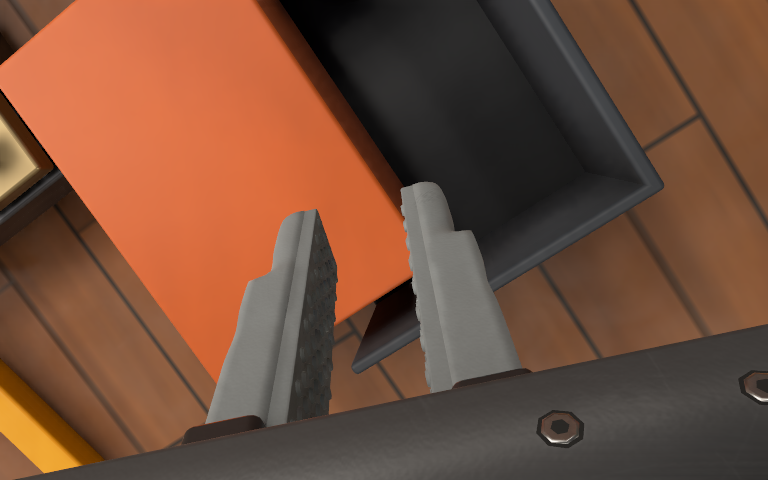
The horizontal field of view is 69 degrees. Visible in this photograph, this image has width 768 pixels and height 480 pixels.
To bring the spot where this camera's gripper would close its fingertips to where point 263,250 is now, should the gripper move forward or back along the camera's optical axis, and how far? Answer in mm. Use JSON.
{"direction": "forward", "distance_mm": 64}

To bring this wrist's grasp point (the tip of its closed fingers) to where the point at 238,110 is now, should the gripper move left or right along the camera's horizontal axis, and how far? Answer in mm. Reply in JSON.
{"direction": "left", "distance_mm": 50}

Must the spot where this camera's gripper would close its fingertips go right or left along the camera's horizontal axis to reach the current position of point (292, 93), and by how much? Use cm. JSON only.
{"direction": "left", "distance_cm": 2.9}

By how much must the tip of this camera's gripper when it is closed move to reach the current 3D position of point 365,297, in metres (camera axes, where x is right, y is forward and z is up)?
(-0.003, 0.063, -0.026)

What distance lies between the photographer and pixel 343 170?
0.682ft

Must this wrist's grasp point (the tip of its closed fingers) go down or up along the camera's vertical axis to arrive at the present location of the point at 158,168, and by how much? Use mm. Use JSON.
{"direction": "up", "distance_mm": 25}

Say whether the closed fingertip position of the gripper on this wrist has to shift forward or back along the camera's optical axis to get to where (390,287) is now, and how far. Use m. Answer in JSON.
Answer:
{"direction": "forward", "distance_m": 0.061}

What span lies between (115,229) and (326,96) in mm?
100

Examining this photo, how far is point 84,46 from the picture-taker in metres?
0.210

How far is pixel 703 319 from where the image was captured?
277mm

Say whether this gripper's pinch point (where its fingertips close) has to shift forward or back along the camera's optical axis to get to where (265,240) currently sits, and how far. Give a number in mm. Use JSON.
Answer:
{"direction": "forward", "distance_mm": 63}

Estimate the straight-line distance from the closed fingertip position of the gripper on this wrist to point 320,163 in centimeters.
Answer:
6.4

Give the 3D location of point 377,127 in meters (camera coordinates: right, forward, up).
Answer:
(-0.003, 0.274, 0.056)

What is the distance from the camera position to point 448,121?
270 millimetres

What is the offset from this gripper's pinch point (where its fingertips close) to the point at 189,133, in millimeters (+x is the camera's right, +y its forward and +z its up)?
(-70, 59, 38)

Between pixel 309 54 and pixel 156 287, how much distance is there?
11.9cm

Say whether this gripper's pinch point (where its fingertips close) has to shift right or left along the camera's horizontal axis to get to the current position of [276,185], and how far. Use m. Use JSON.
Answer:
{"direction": "left", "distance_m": 0.037}

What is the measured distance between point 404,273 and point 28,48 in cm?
16.8

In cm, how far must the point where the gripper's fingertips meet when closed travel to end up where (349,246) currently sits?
6.1

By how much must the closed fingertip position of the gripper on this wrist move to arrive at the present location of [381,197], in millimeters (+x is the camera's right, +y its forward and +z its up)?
(4, 56, 13)
